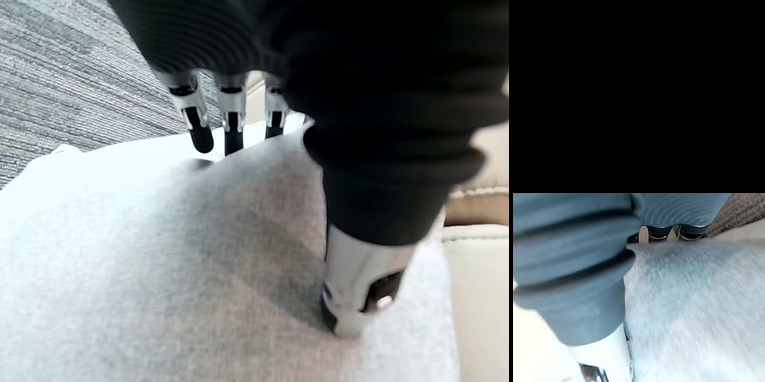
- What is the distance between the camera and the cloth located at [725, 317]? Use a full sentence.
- The distance from the camera to the cloth located at [725, 317] is 9.0 centimeters.
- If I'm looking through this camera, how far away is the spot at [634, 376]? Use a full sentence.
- Seen from the camera, the spot at [634, 376] lies at a depth of 9.2 centimeters.
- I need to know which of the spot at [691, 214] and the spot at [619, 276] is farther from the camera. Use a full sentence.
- Comparing the spot at [691, 214] with the spot at [619, 276], the object at greater depth is the spot at [691, 214].
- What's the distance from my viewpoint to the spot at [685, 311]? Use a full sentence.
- Seen from the camera, the spot at [685, 311] lies at a depth of 9.6 centimeters.
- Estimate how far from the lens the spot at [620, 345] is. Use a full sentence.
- The camera's distance to the spot at [620, 345] comes out to 7.5 centimeters.
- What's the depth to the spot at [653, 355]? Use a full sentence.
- From where the picture was taken, the spot at [653, 355] is about 9.1 centimeters away.
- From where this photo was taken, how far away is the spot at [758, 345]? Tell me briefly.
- The depth of the spot at [758, 345] is 7.9 centimeters.
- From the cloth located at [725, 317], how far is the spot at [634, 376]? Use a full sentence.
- The actual distance between the cloth located at [725, 317] and the spot at [634, 376] is close to 6.5 centimeters.
